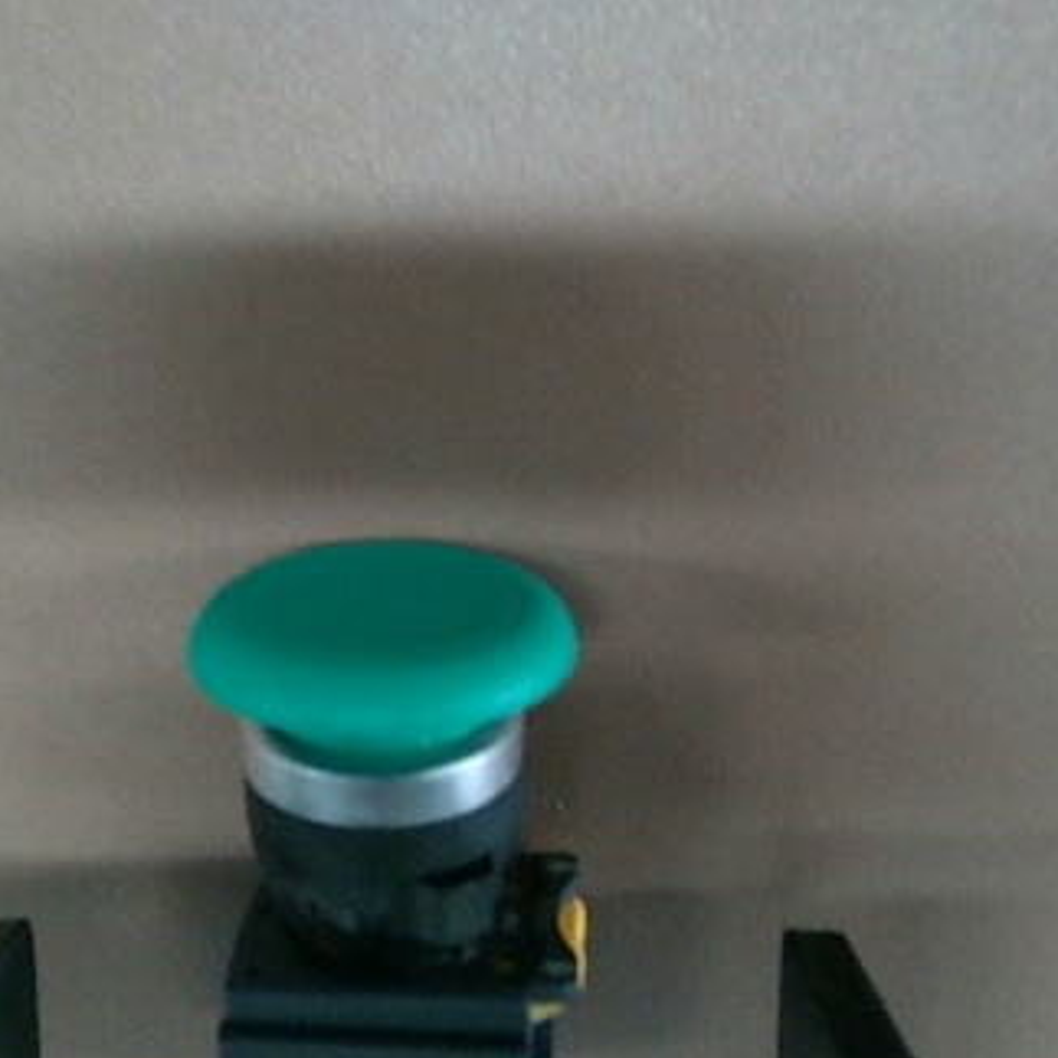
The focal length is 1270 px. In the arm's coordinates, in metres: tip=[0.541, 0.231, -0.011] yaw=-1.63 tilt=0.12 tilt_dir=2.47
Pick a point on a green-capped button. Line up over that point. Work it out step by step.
Green-capped button: pixel (375, 650)
Where the gripper would land: (419, 961)
Error right in the picture ≈ 0.001 m
Error up in the picture ≈ 0.052 m
Picture right, in the arm's axes = (cos(yaw), sin(yaw)) = (cos(-1.63), sin(-1.63)) = (-0.059, -0.998)
Picture up, in the arm's axes = (-sin(yaw), cos(yaw)) = (0.998, -0.059)
Move = error right × picture right + error up × picture up = 0.001 × (-0.059, -0.998) + 0.052 × (0.998, -0.059) = (0.052, -0.004) m
Goal = tip + move = (0.541, 0.231) + (0.052, -0.004) = (0.593, 0.227) m
Distance to move = √(0.052² + (-0.004)²) = 0.052 m
Lined up before moving (within 0.02 m)? 0.052 ≥ 0.02, so no
